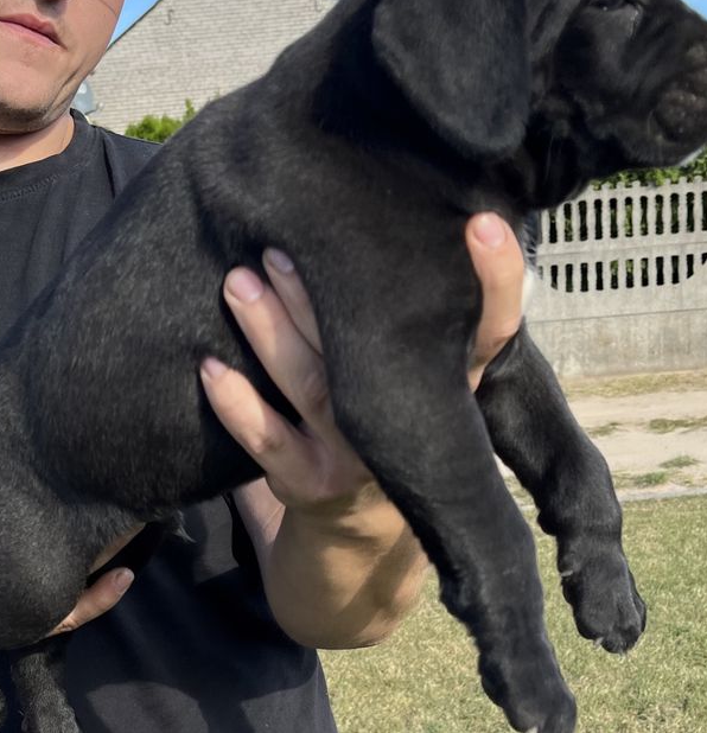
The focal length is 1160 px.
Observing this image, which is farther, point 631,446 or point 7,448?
point 631,446

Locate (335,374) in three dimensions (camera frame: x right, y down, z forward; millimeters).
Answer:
(-33, 14, 2122)

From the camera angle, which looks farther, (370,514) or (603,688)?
(603,688)

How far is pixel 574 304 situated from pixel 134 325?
13682 mm

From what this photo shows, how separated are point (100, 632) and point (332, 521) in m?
0.68

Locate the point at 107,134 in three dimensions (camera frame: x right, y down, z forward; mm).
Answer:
(-676, -637, 3160)

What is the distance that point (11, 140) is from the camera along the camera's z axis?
2.95 m

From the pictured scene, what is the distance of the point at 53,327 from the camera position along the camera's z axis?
2430 millimetres

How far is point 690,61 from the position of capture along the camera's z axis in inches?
93.1

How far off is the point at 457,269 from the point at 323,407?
0.38 metres

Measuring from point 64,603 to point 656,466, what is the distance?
31.9ft

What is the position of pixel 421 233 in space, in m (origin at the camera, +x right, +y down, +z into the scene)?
(0.13, -0.25, 2.16)

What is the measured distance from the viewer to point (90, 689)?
2.70 metres

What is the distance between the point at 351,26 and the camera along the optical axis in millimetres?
2331

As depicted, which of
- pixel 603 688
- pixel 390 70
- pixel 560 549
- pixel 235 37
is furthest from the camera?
pixel 235 37

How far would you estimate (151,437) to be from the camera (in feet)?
7.82

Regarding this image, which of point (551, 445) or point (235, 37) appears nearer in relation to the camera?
point (551, 445)

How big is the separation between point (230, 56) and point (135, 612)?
37.0m

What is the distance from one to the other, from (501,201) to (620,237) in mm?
13607

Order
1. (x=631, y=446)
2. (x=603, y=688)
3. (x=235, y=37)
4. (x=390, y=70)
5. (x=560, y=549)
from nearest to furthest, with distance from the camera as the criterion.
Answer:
(x=390, y=70)
(x=560, y=549)
(x=603, y=688)
(x=631, y=446)
(x=235, y=37)

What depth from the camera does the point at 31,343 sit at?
8.09 ft

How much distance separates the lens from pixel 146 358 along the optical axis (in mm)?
2372

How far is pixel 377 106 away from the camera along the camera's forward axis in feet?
7.34
